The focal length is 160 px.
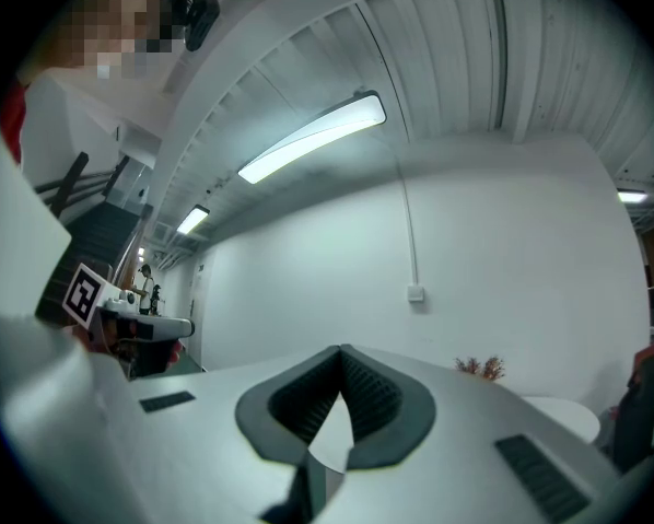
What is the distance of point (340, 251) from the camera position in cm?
125.4

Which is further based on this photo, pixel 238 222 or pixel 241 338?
pixel 238 222

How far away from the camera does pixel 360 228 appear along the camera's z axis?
1218 mm

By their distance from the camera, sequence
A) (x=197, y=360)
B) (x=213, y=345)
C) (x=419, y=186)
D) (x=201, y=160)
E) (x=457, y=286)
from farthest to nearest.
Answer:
(x=197, y=360), (x=213, y=345), (x=201, y=160), (x=419, y=186), (x=457, y=286)

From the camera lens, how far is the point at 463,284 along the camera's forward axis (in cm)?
74.2

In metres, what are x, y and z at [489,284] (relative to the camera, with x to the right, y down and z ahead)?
(0.883, 0.128, 0.658)

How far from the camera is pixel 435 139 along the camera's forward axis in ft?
3.443

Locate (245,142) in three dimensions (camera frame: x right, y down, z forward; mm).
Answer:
(-799, -1137, 1302)

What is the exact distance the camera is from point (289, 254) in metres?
1.569

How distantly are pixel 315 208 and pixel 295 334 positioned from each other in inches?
45.25

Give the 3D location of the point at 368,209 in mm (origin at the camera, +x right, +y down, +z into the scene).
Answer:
(318, -412, 1227)

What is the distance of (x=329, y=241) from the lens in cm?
134.2

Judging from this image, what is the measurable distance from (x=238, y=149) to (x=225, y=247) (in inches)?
63.64

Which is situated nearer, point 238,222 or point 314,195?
point 314,195

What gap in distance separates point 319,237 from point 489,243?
1231mm

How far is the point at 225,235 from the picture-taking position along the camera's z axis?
2.640m

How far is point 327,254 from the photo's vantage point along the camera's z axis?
1.315 metres

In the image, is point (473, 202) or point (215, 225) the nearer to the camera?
point (473, 202)

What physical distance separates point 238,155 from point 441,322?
2230 mm

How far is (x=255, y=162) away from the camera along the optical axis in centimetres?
111.9

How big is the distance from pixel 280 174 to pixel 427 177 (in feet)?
4.968

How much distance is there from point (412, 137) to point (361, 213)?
860 mm

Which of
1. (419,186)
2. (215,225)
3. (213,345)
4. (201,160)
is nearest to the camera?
(419,186)
